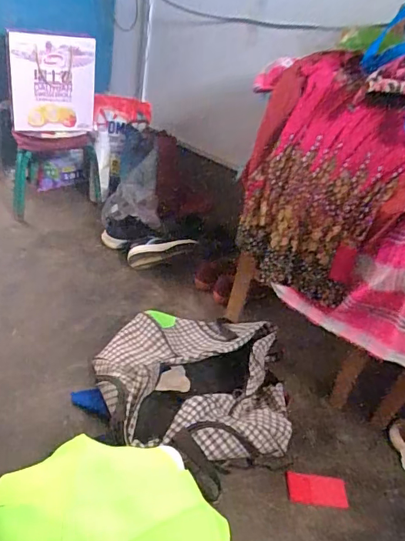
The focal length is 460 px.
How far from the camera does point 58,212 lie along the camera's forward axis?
1.788m

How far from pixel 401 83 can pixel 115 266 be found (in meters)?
0.975

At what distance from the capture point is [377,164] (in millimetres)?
982

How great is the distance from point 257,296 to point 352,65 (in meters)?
0.613

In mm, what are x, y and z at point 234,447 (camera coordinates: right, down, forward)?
(69, 388, 1008)

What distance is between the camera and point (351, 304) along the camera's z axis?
104.4cm

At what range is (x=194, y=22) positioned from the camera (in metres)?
1.560

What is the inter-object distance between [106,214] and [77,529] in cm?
131.0

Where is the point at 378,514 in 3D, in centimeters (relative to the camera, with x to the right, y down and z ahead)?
(38.2, 53.8, 104.0)

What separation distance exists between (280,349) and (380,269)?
1.305ft

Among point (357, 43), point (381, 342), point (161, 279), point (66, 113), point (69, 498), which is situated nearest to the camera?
point (69, 498)

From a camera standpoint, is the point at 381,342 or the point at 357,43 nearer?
the point at 381,342

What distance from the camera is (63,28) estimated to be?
6.368ft

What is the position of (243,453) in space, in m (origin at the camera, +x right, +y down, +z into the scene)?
(0.088, 0.406, 1.023)

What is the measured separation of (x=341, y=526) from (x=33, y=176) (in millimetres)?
1608

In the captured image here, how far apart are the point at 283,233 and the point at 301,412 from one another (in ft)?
1.626

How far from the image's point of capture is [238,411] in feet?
3.569

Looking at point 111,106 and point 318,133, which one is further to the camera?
point 111,106

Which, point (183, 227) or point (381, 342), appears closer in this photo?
point (381, 342)

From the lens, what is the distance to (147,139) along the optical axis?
1796mm

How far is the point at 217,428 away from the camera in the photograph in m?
0.989

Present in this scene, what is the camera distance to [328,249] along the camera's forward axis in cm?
106.1

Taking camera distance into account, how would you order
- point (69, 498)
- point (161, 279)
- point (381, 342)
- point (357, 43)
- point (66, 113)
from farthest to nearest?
point (66, 113) > point (161, 279) > point (357, 43) > point (381, 342) > point (69, 498)
